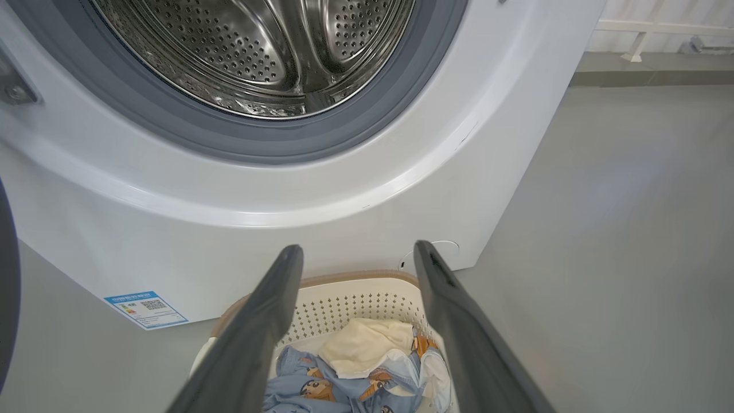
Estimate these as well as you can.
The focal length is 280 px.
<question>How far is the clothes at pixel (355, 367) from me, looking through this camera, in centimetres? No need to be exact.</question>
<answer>Its depth is about 36cm.</answer>
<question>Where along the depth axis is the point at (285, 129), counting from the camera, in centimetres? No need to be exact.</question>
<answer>I'd estimate 29cm.</answer>
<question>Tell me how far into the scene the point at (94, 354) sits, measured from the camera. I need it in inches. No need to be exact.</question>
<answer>I'd say 16in.</answer>
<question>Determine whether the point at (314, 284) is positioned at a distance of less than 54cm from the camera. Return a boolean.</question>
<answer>true</answer>
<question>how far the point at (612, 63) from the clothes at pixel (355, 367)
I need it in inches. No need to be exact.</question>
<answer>The distance is about 63in.</answer>
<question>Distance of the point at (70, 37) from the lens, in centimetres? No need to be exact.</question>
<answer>Around 17cm.</answer>
